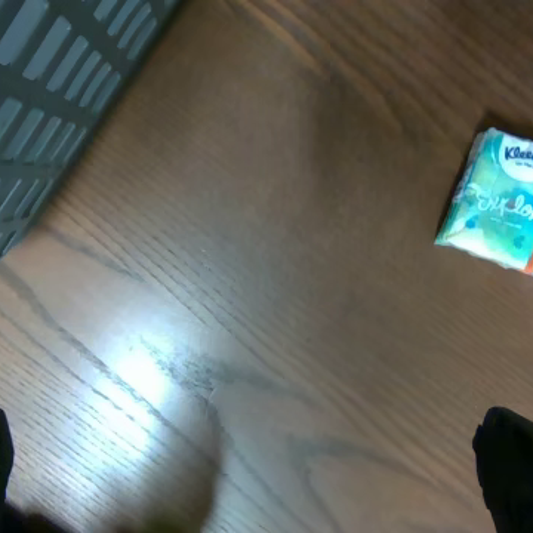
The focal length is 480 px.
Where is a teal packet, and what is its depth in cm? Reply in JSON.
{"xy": [517, 171], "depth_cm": 28.1}
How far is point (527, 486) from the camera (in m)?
0.079
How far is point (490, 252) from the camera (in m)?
0.287
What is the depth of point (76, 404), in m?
0.346
